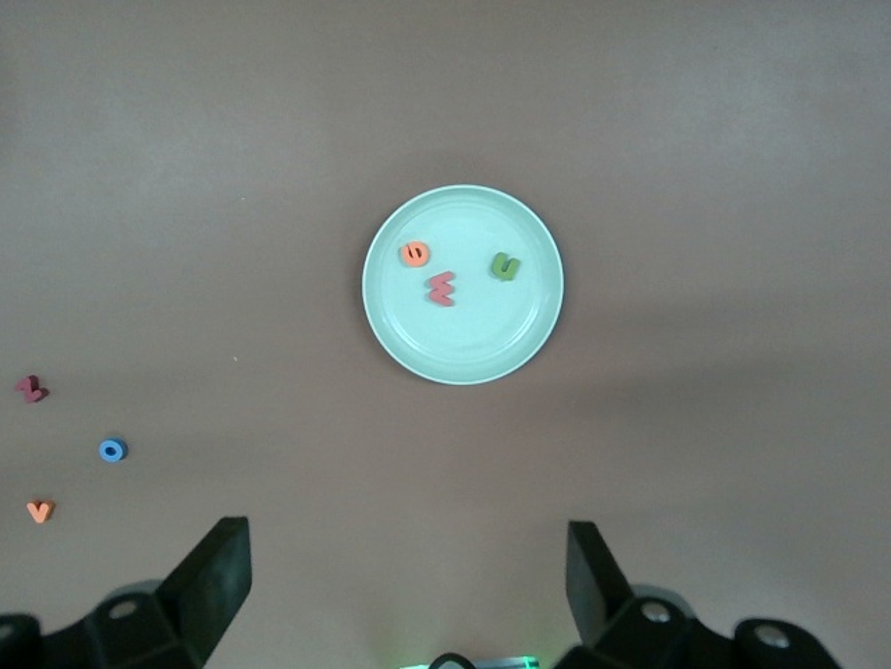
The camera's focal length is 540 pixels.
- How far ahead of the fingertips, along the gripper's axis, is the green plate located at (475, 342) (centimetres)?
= 40.7
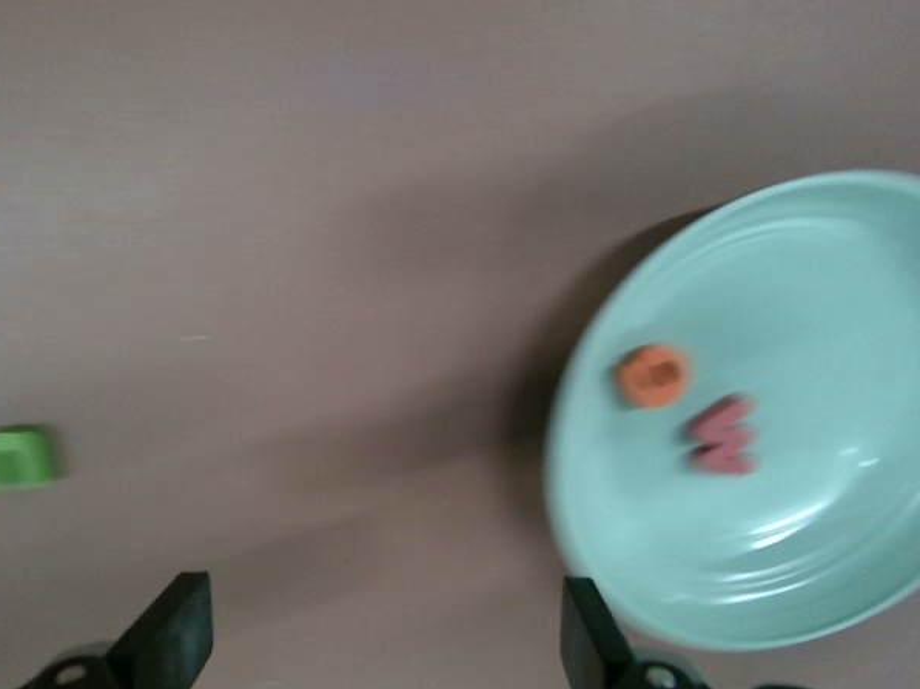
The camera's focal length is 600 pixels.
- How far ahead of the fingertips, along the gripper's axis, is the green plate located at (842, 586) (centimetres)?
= 9.5
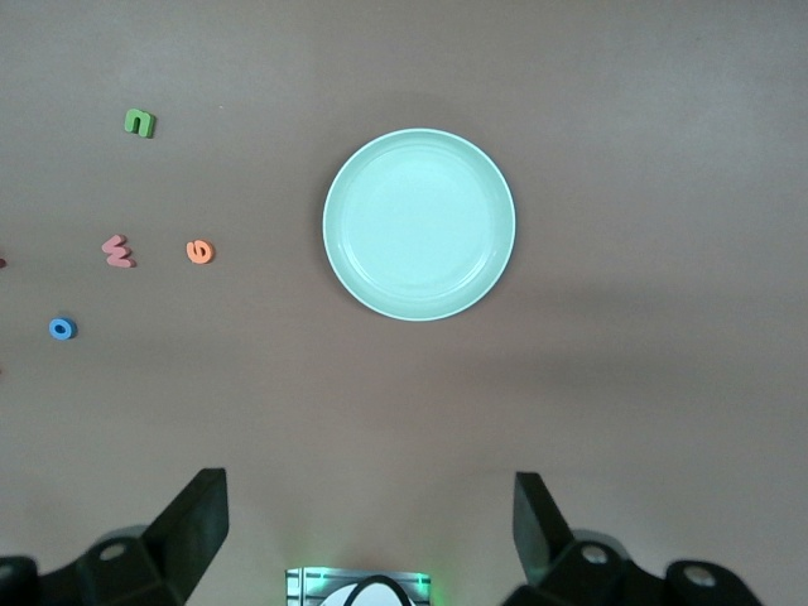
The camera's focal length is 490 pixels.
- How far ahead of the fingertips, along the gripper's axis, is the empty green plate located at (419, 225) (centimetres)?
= 37.5
